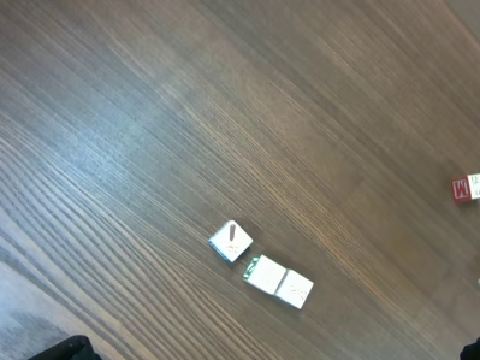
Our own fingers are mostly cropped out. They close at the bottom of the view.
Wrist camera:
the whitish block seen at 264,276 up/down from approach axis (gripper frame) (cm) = down by 15.1
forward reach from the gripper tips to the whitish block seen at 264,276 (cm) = 25.3
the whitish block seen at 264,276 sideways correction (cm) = left by 2.3
